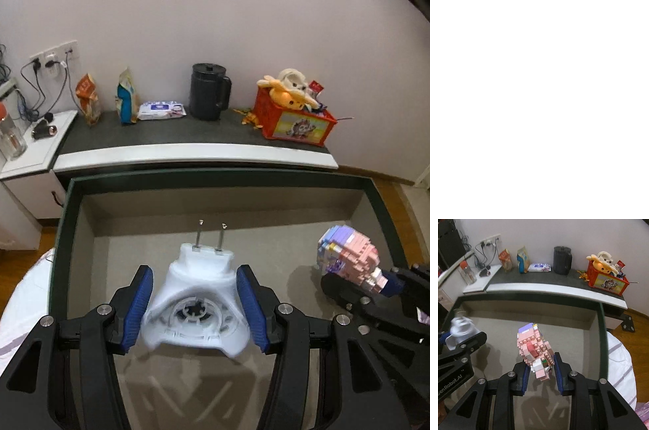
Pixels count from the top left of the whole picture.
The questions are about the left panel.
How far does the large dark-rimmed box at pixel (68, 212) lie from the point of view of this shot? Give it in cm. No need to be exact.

11

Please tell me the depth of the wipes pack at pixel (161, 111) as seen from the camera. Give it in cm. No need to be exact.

74

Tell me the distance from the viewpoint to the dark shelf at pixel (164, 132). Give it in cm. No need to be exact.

71

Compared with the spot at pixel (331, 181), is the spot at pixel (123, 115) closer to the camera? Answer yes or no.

no

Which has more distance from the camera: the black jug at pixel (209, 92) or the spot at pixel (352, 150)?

spot at pixel (352, 150)

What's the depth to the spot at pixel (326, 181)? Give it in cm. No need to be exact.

17

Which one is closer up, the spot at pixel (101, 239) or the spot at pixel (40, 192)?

spot at pixel (101, 239)

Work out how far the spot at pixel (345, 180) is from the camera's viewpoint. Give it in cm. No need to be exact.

17

